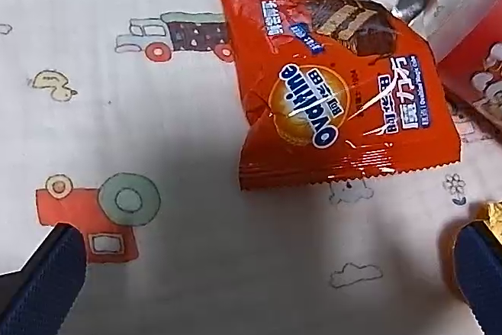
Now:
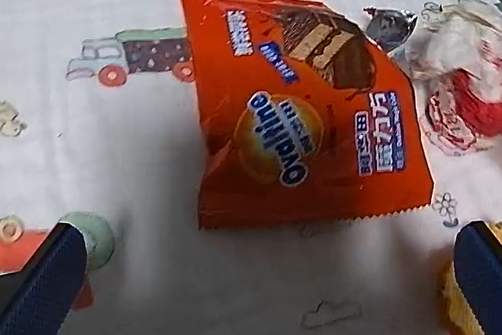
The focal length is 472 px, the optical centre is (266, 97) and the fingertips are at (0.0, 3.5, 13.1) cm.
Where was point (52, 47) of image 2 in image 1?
[100, 24]
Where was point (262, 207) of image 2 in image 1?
[297, 167]
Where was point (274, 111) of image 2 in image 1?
[303, 79]
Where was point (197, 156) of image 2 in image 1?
[237, 127]
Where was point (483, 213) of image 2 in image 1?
[488, 194]
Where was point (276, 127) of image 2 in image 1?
[305, 92]
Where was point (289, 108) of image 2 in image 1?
[316, 76]
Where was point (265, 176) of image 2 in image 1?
[298, 139]
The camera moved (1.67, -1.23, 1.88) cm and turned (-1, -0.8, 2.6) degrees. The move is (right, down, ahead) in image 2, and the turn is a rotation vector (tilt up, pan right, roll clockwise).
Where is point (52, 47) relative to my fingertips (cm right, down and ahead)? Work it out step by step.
Same point in image 1: (100, 24)
Lens distortion: too large to triangulate
Estimated depth ≈ 18.2 cm
Right of the camera ≈ -8.9 cm
Down from the camera ≈ -2.1 cm
Offset = (right, down, depth) - fingertips = (-8.9, -2.1, 18.2) - (0.0, 3.5, 13.1) = (-8.9, -5.6, 5.1) cm
Would the fingertips close on that exact spot? no
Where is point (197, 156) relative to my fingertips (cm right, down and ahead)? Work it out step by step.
Same point in image 1: (237, 127)
Lens distortion: small
Without the rotation = (237, 127) rotated by (1, 0.8, -2.6) degrees = (245, 120)
Disparity in x = 245 - 197 = 48 px
Pixels from centre = 245 - 266 = -21 px
Depth = (focal length * move right - pixels from centre * move ahead) / disparity = (472 * 1.67 - (-21) * 1.88) / 48 = (788.24 - (-39.48)) / 48 = 827.72 / 48 = 17.2 cm
Right of the camera = (x - centre x) * depth / focal length = (197 - 266) * 17.2 / 472 = -2.5 cm
Down from the camera = (y - centre y) * depth / focal length = (156 - 97) * 17.2 / 472 = 2.1 cm
Offset = (right, down, depth) - fingertips = (-2.5, 2.1, 17.2) - (0.0, 3.5, 13.1) = (-2.5, -1.4, 4.1) cm
Would the fingertips close on that exact spot? no
